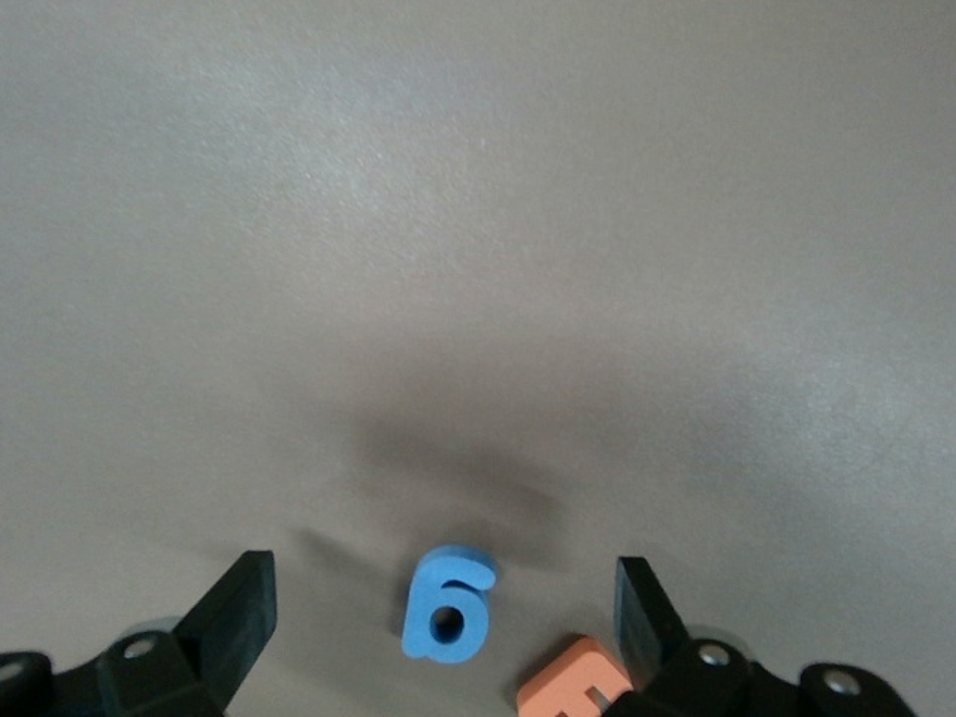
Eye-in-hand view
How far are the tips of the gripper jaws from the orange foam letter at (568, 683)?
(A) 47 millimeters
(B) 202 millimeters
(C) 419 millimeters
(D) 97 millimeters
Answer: (A) 47 millimeters
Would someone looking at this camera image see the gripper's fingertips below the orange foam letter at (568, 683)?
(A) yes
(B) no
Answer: (B) no
